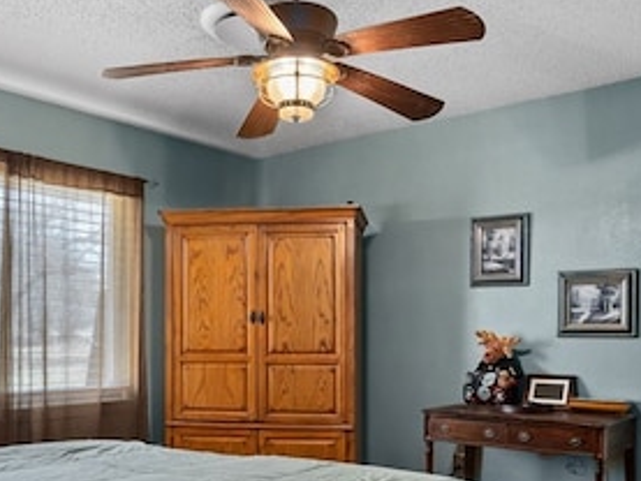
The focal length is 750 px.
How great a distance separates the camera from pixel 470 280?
168 inches

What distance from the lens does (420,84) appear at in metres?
3.82

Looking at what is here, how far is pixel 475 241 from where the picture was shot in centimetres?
427

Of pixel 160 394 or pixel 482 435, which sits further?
pixel 160 394

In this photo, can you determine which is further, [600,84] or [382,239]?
[382,239]

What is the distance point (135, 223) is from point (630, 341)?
271cm

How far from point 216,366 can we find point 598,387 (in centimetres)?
203

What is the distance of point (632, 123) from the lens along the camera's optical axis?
3.79m

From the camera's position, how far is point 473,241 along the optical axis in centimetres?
429

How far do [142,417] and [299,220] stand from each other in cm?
142

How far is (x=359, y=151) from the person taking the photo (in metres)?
4.77

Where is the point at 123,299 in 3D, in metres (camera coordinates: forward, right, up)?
(4.13, -1.10, -0.34)

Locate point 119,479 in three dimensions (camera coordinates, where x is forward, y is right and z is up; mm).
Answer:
(2032, -570, -679)

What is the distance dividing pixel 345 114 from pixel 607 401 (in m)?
2.09

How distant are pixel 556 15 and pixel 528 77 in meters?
0.71

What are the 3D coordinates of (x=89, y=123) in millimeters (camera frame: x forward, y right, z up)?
(4157, -1273, 628)

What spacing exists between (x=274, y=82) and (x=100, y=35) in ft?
3.98

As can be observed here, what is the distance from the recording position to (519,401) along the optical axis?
12.8 ft

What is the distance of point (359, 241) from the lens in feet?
14.9

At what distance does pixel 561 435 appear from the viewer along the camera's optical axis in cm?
332
